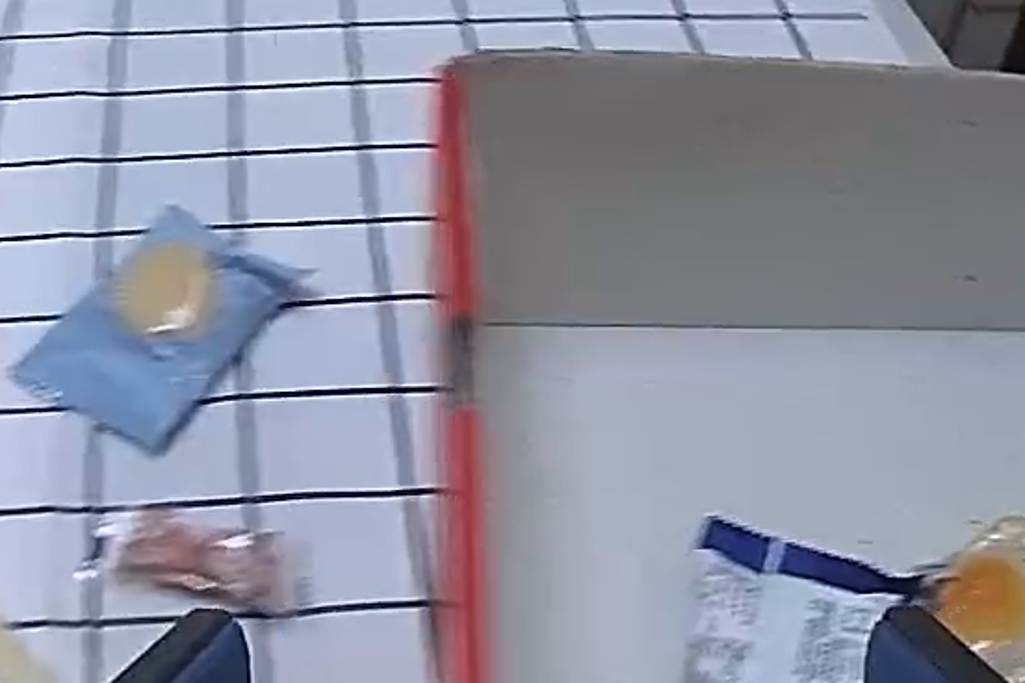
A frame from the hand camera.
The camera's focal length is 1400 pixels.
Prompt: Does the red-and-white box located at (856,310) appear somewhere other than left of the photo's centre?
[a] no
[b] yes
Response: [b]

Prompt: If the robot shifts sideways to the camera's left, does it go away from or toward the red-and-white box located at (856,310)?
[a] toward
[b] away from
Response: [b]

